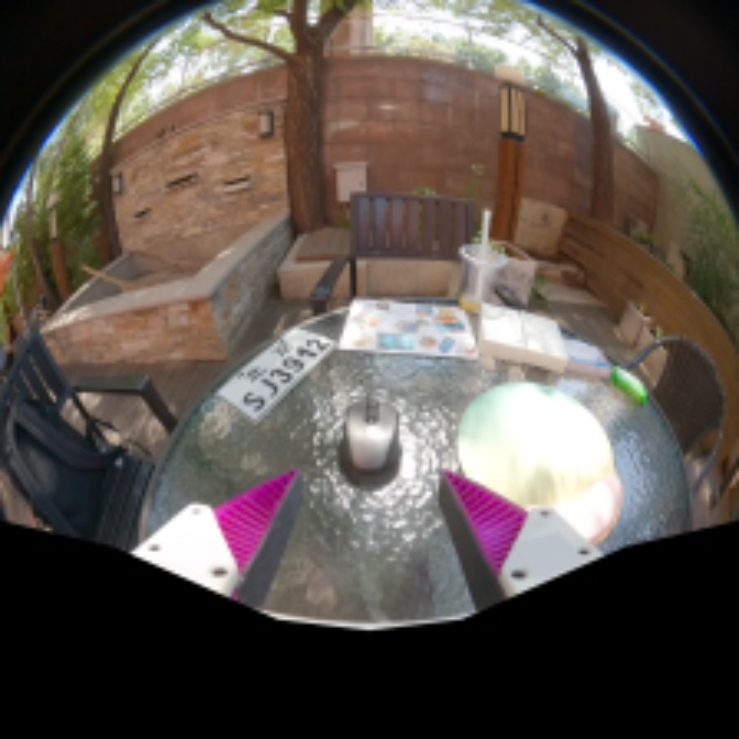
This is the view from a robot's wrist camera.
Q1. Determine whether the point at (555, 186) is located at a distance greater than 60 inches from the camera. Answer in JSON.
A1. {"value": true}

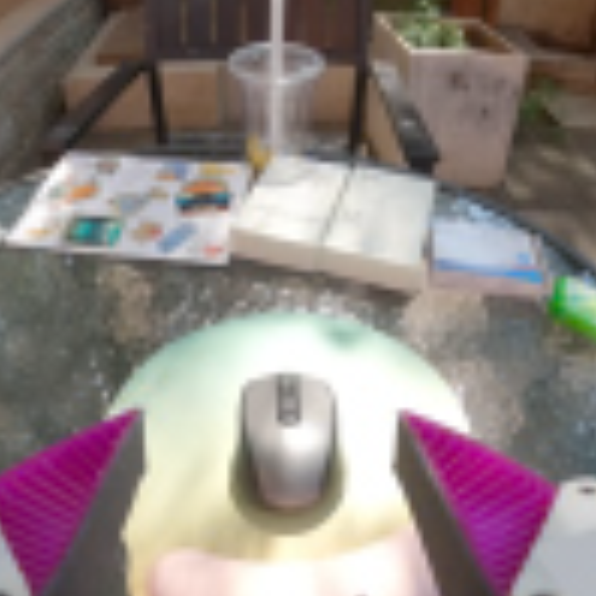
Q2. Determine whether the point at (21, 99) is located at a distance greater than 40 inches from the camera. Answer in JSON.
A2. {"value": true}

